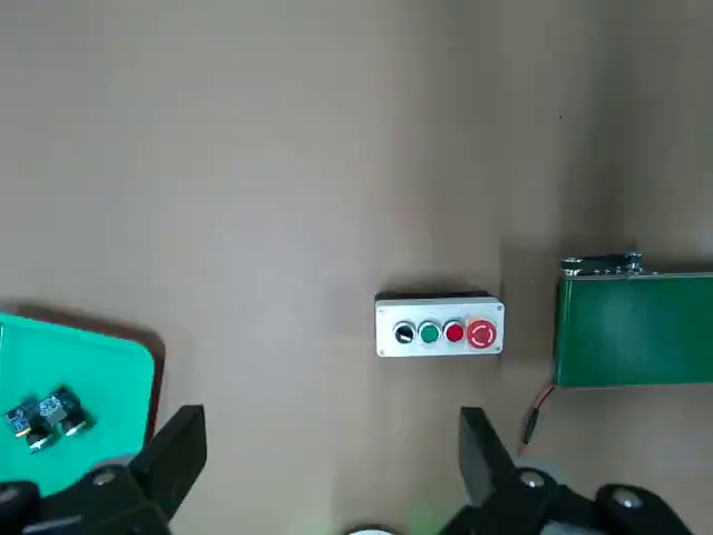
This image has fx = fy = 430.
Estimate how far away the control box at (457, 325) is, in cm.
57.2
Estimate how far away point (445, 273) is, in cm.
63.0
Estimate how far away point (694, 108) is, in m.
0.585
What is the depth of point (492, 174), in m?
0.603
